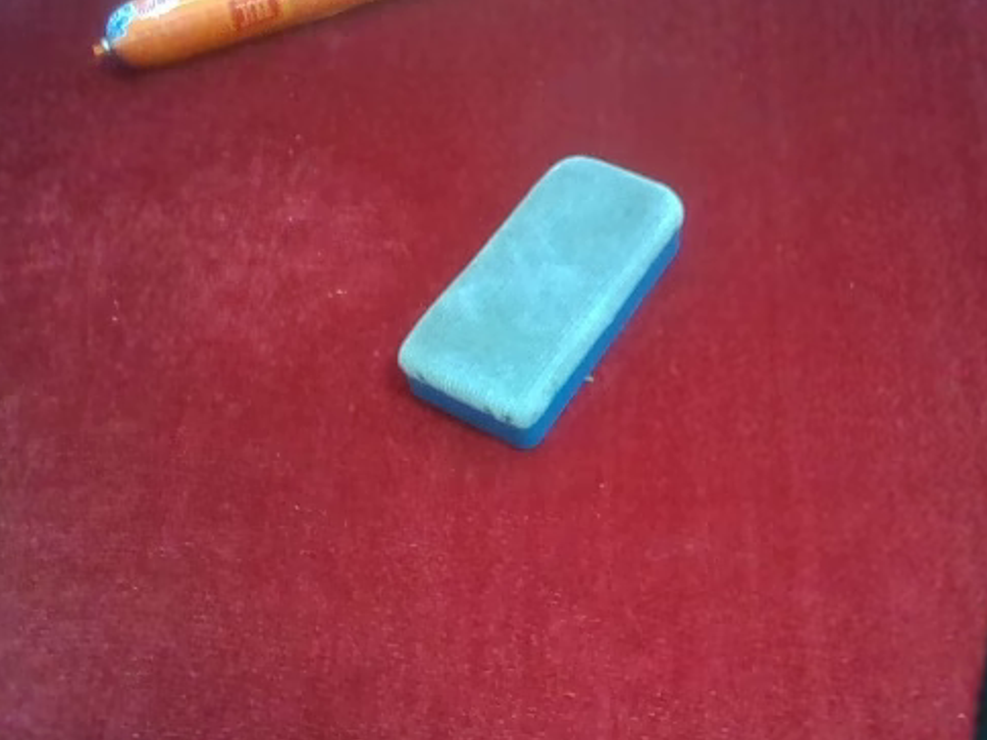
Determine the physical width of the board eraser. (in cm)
5.7 cm
